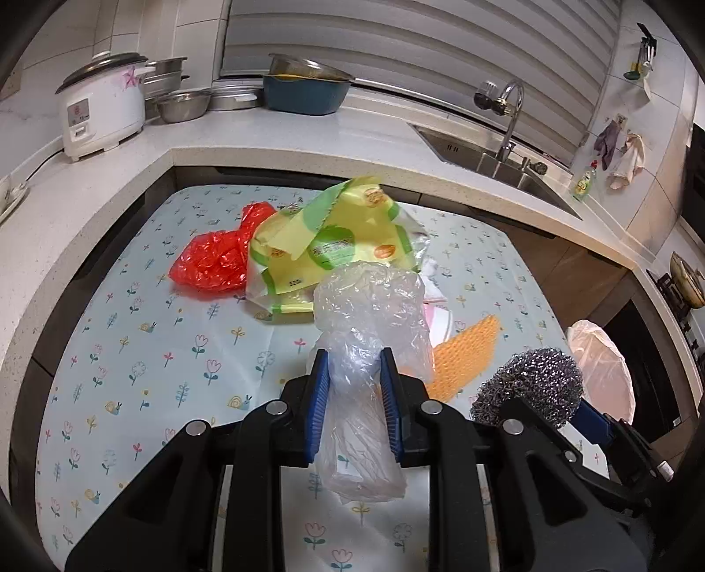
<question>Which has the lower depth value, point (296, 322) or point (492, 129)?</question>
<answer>It's point (296, 322).</answer>
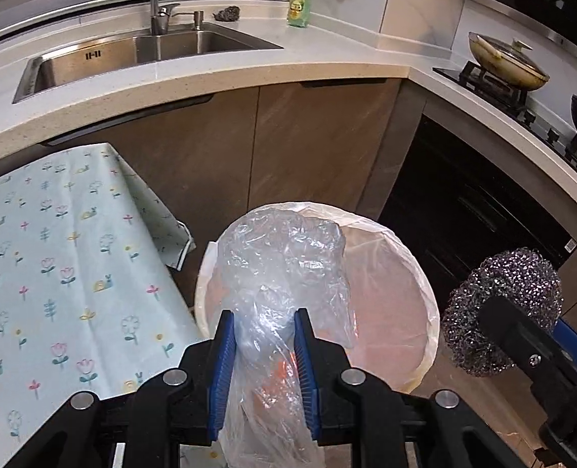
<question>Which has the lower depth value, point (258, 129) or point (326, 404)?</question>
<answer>It's point (326, 404).</answer>
